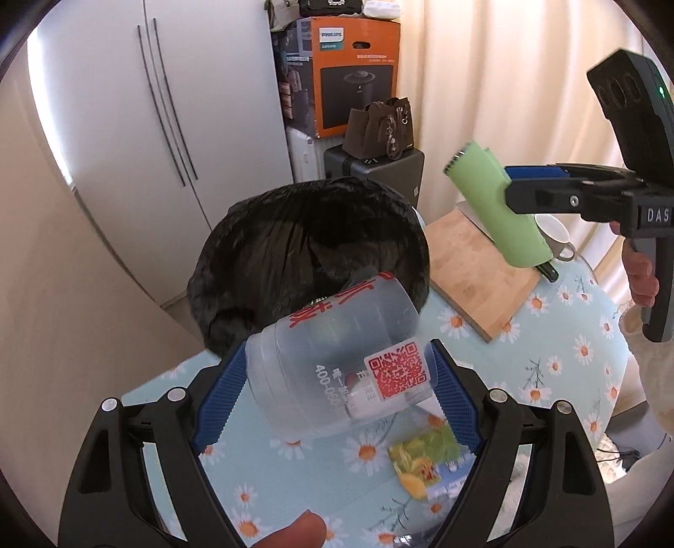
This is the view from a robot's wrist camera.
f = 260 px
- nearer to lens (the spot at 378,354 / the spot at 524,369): the spot at 378,354
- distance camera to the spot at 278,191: 0.321 m
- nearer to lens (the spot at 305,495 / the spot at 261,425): the spot at 305,495
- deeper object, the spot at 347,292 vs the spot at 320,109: the spot at 320,109
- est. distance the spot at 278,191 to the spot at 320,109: 0.746 m
